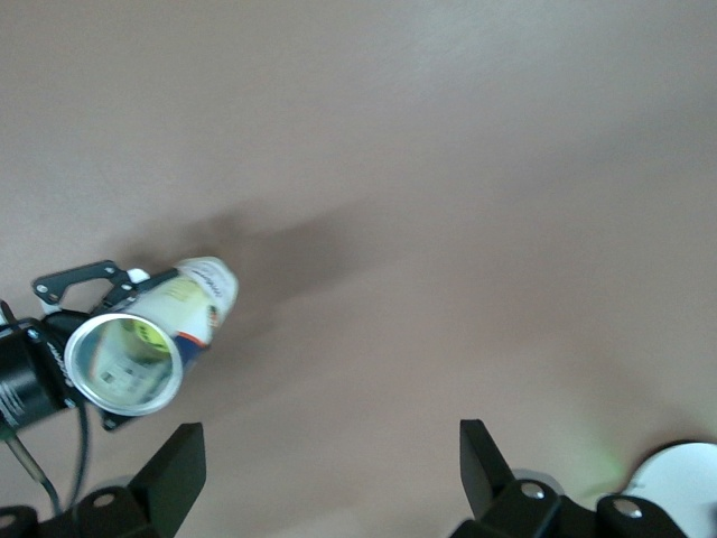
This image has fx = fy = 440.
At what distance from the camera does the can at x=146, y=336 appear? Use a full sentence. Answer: The estimated depth of the can at x=146, y=336 from the camera is 33.0 cm.
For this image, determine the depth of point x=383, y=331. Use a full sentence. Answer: Point x=383, y=331 is at a depth of 52.6 cm.
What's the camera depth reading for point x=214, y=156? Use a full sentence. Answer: Along the camera's viewing axis, point x=214, y=156 is 46.0 cm out.
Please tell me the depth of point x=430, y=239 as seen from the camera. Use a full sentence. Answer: Measured from the camera, point x=430, y=239 is 49.3 cm away.
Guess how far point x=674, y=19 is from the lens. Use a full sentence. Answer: From where the picture was taken, point x=674, y=19 is about 42.9 cm away.
